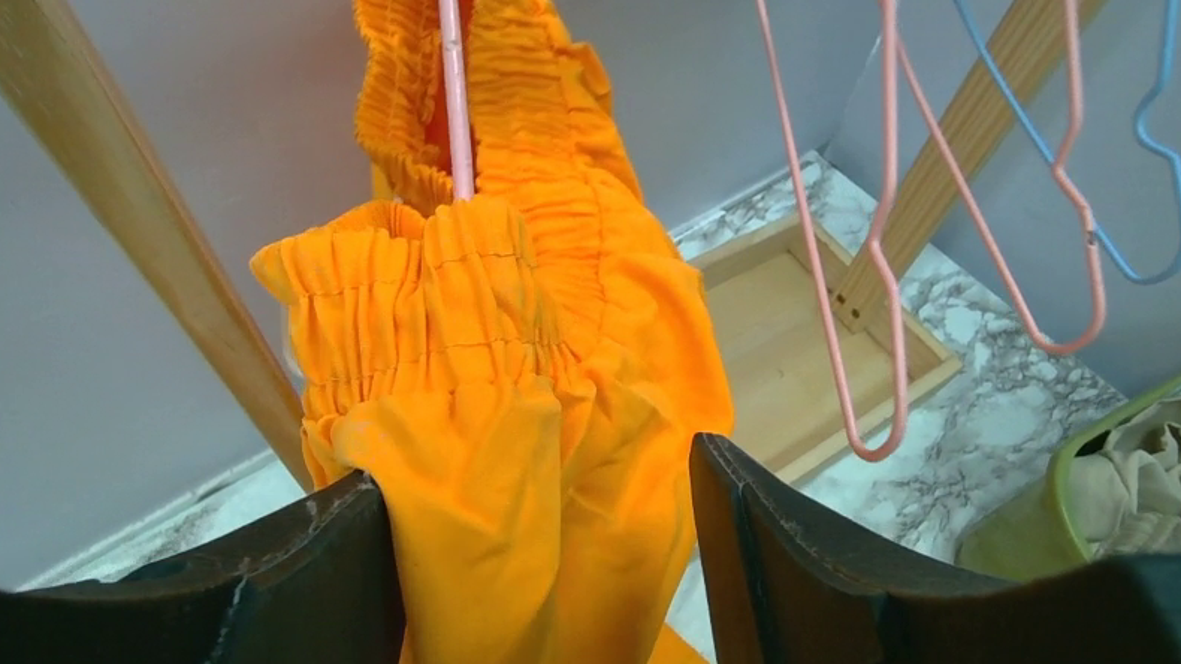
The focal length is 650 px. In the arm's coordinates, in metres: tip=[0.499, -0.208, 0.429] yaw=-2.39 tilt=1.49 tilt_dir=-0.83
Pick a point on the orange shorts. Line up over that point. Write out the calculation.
Orange shorts: at (525, 361)
Where the gripper would land: (565, 448)
Error right in the image ≈ -0.009 m
Error up in the image ≈ 0.007 m
Image right, in the arm's axes = (cos(yaw), sin(yaw)) = (cos(-2.39), sin(-2.39)) = (-0.731, -0.683)
Image up, in the arm's axes = (-sin(yaw), cos(yaw)) = (0.683, -0.731)
Move = error right × image right + error up × image up = -0.009 × (-0.731, -0.683) + 0.007 × (0.683, -0.731) = (0.011, 0.001) m
New position = tip + move = (0.499, -0.208) + (0.011, 0.001) = (0.510, -0.207) m
Length of the move = √(0.011² + 0.001²) = 0.011 m
Already lined up (within 0.02 m)? 0.011 < 0.02, so yes
